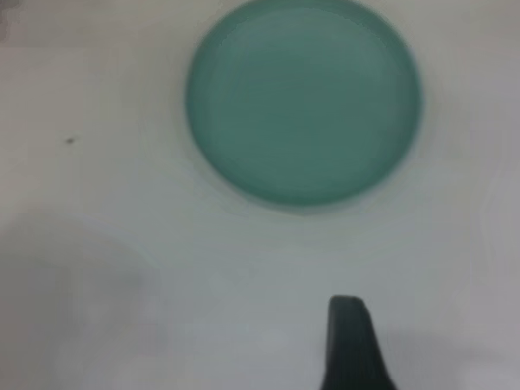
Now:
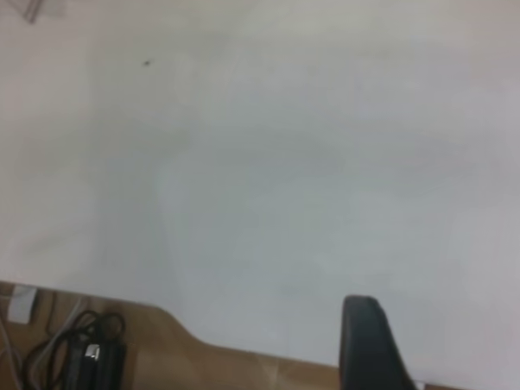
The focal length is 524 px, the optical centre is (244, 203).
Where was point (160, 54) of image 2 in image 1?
[93, 133]
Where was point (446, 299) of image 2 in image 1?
out of view
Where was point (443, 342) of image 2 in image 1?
out of view
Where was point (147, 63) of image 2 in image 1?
[77, 142]
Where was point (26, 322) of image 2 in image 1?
out of view
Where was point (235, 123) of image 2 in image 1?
[170, 227]
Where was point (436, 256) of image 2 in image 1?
out of view
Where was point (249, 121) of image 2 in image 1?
[186, 226]
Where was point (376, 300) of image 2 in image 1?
on the gripper
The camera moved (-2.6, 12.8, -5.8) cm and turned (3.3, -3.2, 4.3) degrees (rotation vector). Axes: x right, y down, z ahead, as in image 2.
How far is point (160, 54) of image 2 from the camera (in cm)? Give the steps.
Same point in image 1: (93, 133)
Lens distortion: small
With the camera's turn undone = (93, 133) rotated by (-3.3, 3.2, -4.3) degrees = (121, 174)
Parallax in y = 174 - 54 = 120 px
Pixels from centre = 174 - 203 = -29 px
Depth = (focal length · move down - pixels from centre · move ahead) / parallax = (524 · 12.8 - (-29) · (-5.8)) / 120 = (6707.2 - 168.2) / 120 = 6539 / 120 = 54.5 cm
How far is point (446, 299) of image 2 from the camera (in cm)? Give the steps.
Same point in image 1: out of view, so can't triangulate
Depth by eye ≈ 43.2 cm
